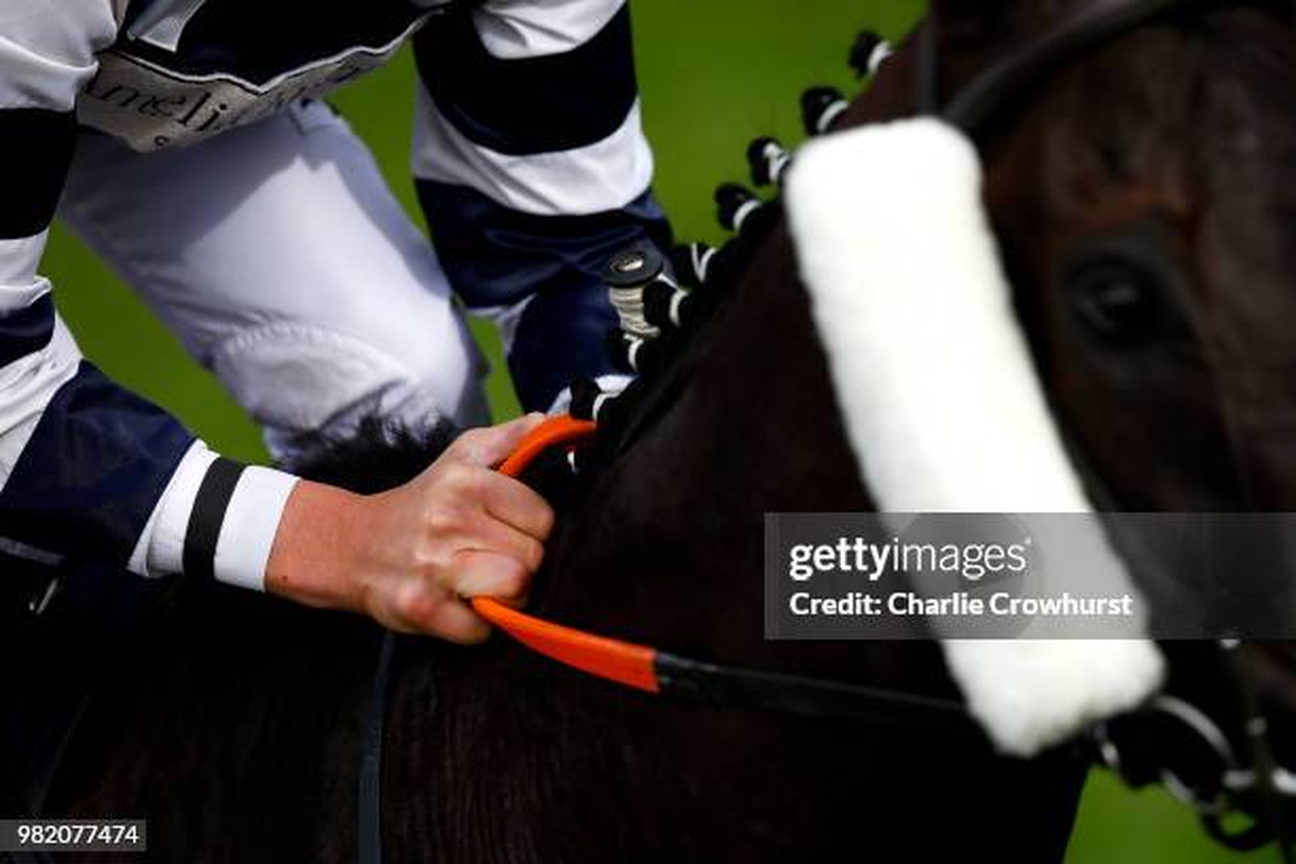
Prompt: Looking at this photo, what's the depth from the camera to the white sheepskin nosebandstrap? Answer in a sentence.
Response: It's roughly 128 cm from the lens.

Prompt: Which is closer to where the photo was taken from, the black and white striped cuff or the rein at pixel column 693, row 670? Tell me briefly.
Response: The rein, it seems.

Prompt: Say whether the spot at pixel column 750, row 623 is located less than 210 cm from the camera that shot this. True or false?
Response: true

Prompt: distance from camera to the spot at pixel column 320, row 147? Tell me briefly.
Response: 219 cm from the camera.

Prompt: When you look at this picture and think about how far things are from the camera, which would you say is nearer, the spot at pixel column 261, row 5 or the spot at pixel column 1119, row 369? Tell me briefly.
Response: Should be the spot at pixel column 1119, row 369.

